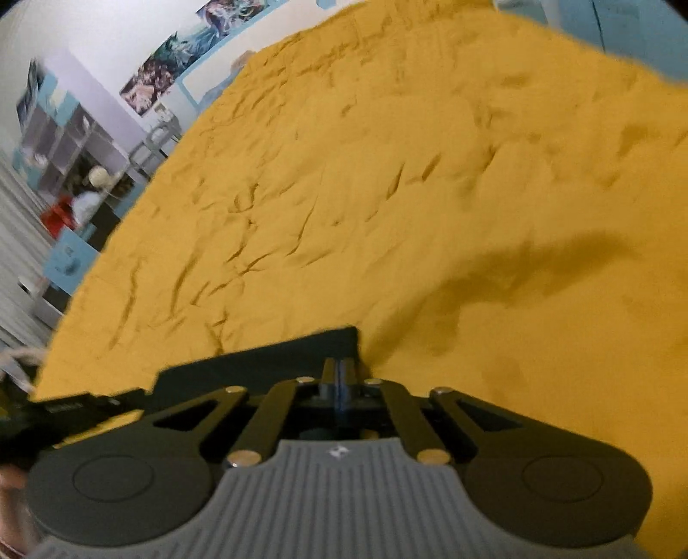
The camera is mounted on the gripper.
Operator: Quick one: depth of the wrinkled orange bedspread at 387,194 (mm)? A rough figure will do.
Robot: 271
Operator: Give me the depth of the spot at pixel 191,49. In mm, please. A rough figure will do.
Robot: 1361
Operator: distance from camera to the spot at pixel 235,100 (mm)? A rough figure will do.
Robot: 1106
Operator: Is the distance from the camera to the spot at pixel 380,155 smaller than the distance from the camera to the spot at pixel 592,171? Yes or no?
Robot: No.
